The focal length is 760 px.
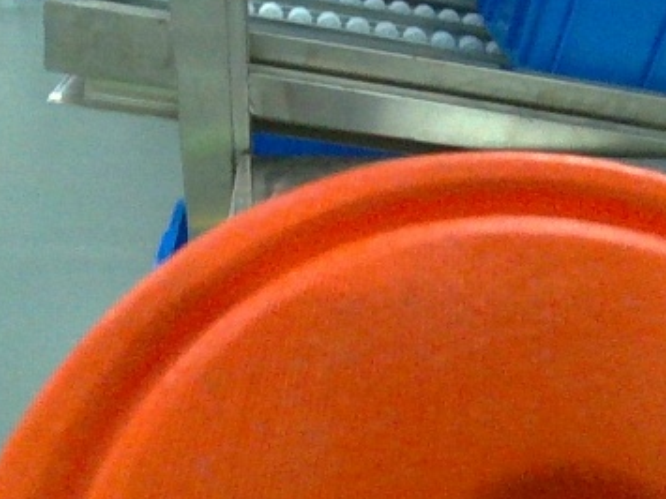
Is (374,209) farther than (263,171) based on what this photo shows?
No

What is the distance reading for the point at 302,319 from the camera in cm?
7.6

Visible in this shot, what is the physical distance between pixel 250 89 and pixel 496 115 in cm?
23.5

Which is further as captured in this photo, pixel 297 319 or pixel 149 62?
pixel 149 62

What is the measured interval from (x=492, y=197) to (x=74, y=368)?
4.8 centimetres

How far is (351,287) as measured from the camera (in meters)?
0.08

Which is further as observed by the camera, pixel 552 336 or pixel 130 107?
pixel 130 107

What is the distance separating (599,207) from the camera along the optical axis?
3.20 inches

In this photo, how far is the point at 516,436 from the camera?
75 mm

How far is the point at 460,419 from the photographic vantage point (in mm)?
75

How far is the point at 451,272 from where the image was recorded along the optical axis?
0.08m

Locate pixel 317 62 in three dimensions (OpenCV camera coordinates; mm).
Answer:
(-16, -181, 729)

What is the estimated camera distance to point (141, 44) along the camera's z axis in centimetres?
70.1

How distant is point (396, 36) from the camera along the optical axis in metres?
0.94

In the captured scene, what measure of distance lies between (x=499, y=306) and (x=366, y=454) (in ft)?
0.07

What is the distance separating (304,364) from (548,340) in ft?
0.08

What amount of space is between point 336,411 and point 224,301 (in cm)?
1.6

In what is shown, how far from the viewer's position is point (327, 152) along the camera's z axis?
771mm

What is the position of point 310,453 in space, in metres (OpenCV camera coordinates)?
(-0.002, 0.020, 0.073)

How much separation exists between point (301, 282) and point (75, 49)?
2.287 feet

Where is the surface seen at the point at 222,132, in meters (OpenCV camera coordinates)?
(-0.104, -0.110, 0.701)
